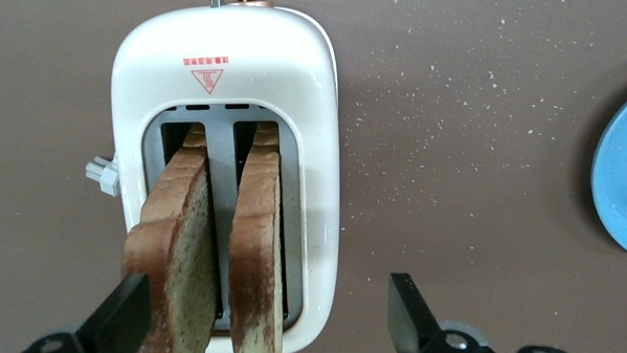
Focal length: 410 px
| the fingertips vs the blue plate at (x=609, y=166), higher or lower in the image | Lower |
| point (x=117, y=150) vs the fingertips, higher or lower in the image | Higher |
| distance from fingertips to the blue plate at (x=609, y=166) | 36cm |
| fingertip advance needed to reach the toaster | 6cm |
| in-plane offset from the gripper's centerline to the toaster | Left by 3cm, up by 9cm |
